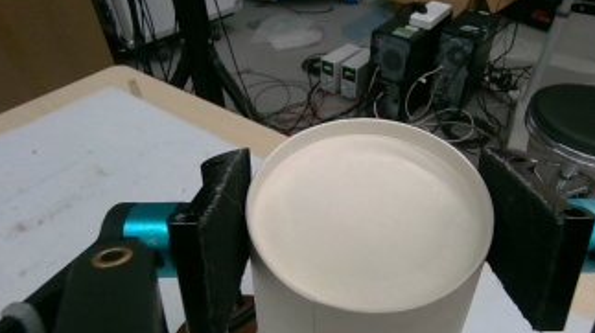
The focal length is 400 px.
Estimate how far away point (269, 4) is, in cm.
268.3
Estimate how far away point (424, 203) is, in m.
0.09
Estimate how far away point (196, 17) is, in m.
1.31
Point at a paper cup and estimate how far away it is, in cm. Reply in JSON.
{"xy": [371, 218], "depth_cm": 9.1}
